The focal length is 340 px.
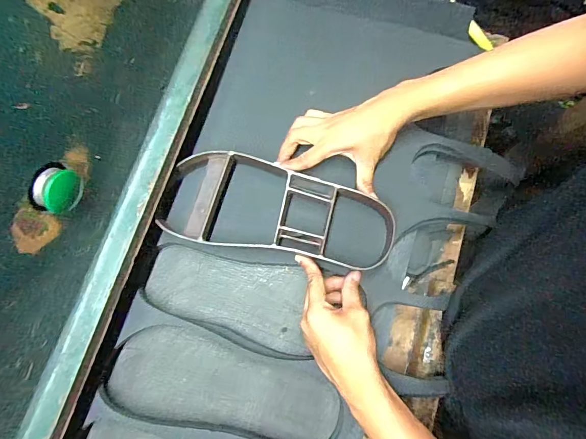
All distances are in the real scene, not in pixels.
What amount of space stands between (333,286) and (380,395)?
0.14 meters

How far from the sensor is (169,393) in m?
0.43

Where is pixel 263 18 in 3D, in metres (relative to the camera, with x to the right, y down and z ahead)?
(-0.045, -0.313, 0.529)

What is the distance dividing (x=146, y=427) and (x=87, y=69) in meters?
0.40

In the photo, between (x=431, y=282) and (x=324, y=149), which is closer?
(x=324, y=149)

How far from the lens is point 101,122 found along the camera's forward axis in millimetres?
322

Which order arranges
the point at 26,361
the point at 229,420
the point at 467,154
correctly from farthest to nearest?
the point at 467,154
the point at 229,420
the point at 26,361

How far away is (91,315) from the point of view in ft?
1.17

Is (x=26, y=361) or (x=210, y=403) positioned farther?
(x=210, y=403)

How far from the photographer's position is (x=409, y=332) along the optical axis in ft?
1.65

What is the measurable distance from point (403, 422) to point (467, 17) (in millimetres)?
589

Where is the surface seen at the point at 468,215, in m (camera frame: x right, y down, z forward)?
(0.237, -0.006, 0.459)

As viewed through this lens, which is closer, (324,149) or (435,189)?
(324,149)

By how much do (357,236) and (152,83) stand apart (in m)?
0.29

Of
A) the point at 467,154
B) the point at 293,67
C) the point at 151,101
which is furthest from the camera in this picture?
the point at 293,67

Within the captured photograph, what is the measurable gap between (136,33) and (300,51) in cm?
31.0

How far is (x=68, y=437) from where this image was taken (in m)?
0.38

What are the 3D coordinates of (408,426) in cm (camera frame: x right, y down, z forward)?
(11.5, 20.6, 33.7)

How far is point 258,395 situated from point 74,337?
0.739 feet

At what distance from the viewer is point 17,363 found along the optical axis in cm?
30.4

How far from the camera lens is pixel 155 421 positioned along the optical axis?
41.5cm

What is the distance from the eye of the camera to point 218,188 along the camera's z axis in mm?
430

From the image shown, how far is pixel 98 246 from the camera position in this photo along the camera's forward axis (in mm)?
361
